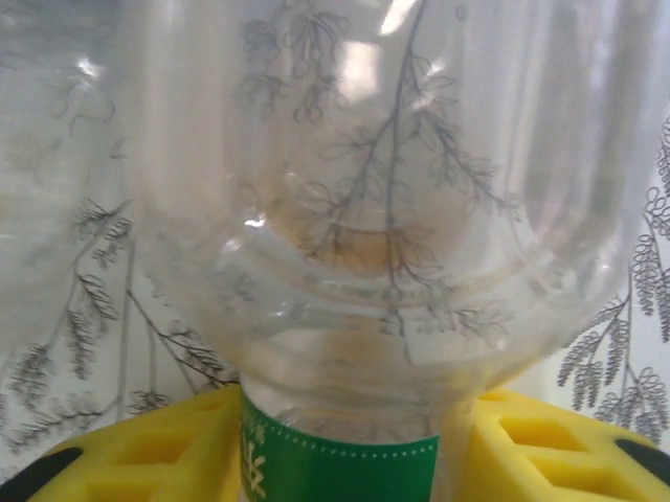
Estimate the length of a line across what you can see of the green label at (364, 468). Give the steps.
Physical span ≈ 3.3 cm
Opposite edges: (242, 448), (432, 480)
Span in the image = √((432 - 242)² + (480 - 448)²) = 193 px
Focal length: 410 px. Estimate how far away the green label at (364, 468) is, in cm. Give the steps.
Distance = focal length · physical span / span in the image = 410 · 3.3 / 193 = 7.0 cm
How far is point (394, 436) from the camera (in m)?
0.064
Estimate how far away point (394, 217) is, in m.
0.095
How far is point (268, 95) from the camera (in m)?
0.094
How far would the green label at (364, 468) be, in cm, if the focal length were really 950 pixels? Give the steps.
Distance = focal length · physical span / span in the image = 950 · 3.3 / 193 = 16.2 cm
